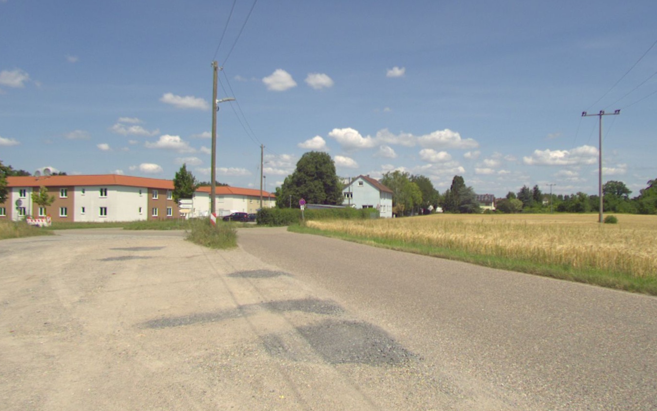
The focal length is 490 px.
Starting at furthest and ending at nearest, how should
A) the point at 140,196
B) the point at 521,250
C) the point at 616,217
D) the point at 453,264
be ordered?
1. the point at 140,196
2. the point at 616,217
3. the point at 521,250
4. the point at 453,264

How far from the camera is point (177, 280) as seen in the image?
10545 mm

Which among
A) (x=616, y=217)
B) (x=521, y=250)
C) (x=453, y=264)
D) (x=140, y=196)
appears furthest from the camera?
(x=140, y=196)

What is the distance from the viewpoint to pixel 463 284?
885 cm

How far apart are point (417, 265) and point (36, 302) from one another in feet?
26.2

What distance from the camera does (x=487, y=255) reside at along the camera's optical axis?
43.8 ft

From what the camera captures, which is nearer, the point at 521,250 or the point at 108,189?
the point at 521,250

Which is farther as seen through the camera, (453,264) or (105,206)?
(105,206)

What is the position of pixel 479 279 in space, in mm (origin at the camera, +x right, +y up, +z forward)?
(2915, -1381, 9393)

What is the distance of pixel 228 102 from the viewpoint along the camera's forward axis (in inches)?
929

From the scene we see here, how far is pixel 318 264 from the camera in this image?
1272 centimetres

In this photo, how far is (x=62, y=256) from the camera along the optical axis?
668 inches

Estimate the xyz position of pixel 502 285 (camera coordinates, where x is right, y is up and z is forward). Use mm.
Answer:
(3077, -1374, 8593)

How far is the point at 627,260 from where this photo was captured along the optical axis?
10293mm

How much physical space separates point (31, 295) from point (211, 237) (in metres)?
11.3

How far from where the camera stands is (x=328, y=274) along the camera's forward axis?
1080 centimetres

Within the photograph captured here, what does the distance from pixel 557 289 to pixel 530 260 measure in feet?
15.0

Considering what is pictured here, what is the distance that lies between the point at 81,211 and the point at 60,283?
71074 mm

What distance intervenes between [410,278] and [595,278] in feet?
10.9

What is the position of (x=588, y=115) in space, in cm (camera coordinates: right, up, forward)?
(2987, 1006, 5545)

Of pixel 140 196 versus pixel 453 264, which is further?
pixel 140 196

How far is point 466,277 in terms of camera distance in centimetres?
968

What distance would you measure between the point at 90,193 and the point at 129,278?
70.1 metres
